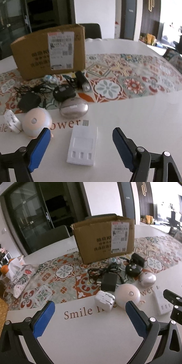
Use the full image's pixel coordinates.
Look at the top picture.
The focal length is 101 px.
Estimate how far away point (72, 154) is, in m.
0.158
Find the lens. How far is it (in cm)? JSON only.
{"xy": [83, 82], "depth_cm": 25.8}
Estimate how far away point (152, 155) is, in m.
0.061
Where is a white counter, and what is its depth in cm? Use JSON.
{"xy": [145, 120], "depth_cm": 20.5}
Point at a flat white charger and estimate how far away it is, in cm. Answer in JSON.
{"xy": [82, 146], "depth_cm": 16.6}
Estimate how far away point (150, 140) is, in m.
0.173
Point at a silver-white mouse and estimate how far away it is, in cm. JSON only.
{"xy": [74, 110], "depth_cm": 20.5}
